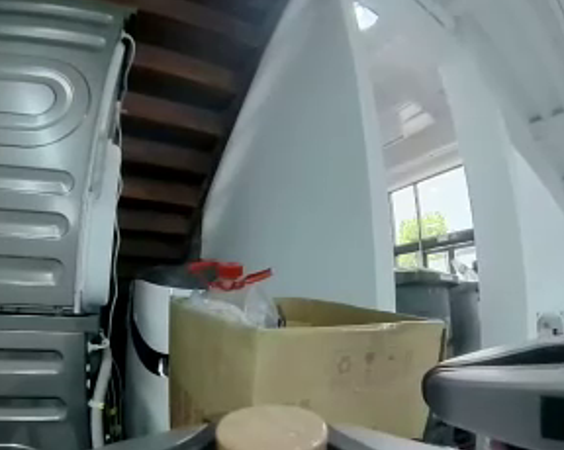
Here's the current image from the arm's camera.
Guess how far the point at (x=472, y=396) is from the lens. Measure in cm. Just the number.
10.4

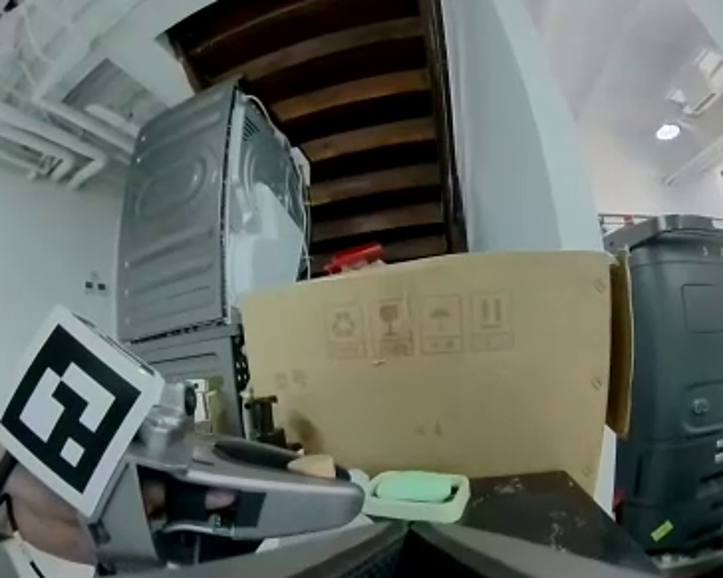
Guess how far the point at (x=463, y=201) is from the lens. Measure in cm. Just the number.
219.2

